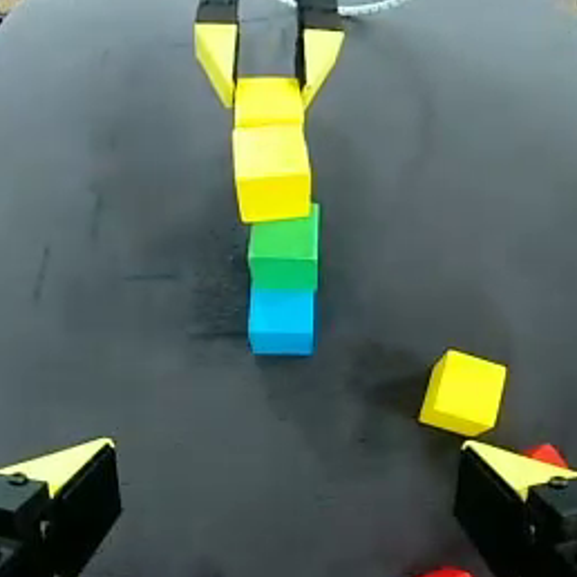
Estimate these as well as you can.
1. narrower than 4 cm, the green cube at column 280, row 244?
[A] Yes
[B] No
A
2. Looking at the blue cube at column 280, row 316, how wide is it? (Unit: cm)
3.0 cm
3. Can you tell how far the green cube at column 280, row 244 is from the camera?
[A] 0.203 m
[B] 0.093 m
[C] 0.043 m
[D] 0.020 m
A
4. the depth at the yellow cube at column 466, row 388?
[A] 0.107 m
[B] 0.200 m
B
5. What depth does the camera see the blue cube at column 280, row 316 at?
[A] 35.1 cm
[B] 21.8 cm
B
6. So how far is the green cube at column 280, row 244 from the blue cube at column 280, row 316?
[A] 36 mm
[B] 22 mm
A
